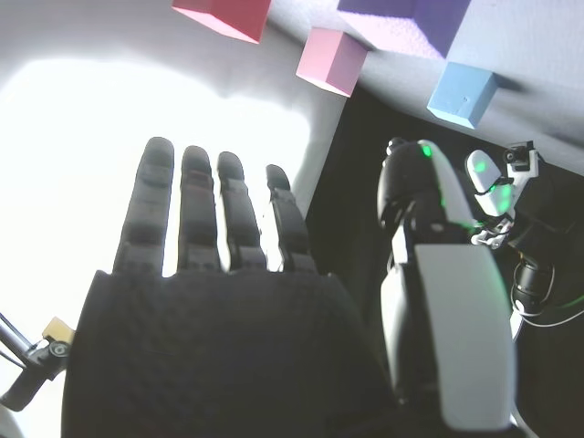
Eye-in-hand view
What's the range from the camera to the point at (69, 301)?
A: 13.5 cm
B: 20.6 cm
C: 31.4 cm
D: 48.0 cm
D
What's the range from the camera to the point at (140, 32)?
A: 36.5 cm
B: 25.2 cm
A
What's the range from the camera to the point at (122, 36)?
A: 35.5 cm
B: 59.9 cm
A
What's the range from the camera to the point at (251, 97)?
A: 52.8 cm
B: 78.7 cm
A
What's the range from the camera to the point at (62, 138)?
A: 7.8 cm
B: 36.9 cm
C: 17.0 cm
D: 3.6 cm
B
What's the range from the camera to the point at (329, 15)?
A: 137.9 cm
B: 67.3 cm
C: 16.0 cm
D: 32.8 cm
D
